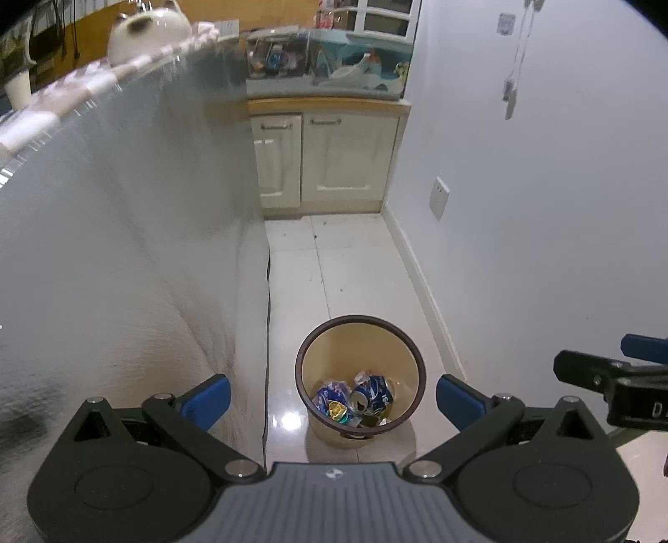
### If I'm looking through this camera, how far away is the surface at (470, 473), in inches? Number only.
2.2

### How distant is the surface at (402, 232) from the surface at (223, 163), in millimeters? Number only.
783

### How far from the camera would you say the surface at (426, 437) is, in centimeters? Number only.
74.8

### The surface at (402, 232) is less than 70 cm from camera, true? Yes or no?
No.

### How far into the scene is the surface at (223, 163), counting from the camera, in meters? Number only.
0.461

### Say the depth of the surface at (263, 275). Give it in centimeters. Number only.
89.4

